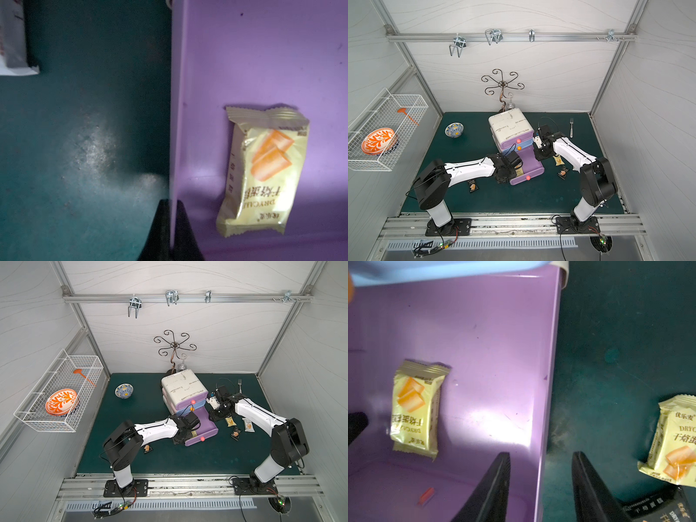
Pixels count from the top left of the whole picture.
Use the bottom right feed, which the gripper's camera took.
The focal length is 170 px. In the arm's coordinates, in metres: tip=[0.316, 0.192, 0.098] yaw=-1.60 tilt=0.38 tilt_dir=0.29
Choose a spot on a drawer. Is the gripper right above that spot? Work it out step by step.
Drawer: pixel (499, 337)
Spot straight below the gripper: (546, 417)
Error right in the image ~ -0.047 m
Error up in the image ~ 0.072 m
Image right, in the arm's axes = (cos(yaw), sin(yaw)) = (cos(-1.60), sin(-1.60)) = (-0.029, -1.000)
Image up, in the arm's axes = (-sin(yaw), cos(yaw)) = (1.000, -0.029)
Move = error right * image right + error up * image up = -0.047 * (-0.029, -1.000) + 0.072 * (1.000, -0.029) = (0.073, 0.045) m
Goal = tip + move = (0.316, 0.192) + (0.073, 0.045) = (0.389, 0.237) m
Distance to move = sqrt(0.073**2 + 0.045**2) = 0.086 m
Lined up (within 0.02 m)? 0.086 >= 0.02, so no
